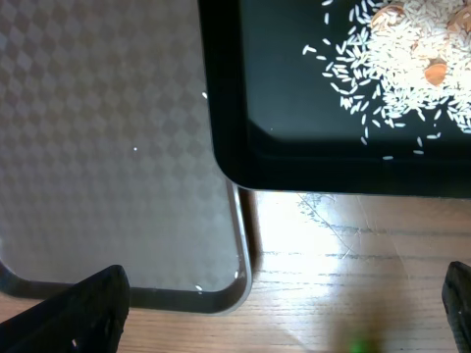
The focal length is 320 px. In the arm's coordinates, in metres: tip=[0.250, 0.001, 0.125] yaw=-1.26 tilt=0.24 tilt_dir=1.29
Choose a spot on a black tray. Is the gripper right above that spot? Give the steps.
Black tray: pixel (287, 146)
Spot straight below the gripper: (317, 176)
Offset right in the image ~ -0.024 m
Offset up in the image ~ 0.015 m
Image right, in the arm's axes = (cos(yaw), sin(yaw)) = (cos(-1.26), sin(-1.26)) = (0.306, -0.952)
Image up, in the arm's axes = (-sin(yaw), cos(yaw)) = (0.952, 0.306)
Move = offset right * image right + offset up * image up = -0.024 * (0.306, -0.952) + 0.015 * (0.952, 0.306) = (0.007, 0.027) m
Goal = tip + move = (0.250, 0.001) + (0.007, 0.027) = (0.257, 0.028) m
Distance to move = sqrt(0.007**2 + 0.027**2) = 0.028 m
Lined up (within 0.02 m)? 0.028 >= 0.02, so no
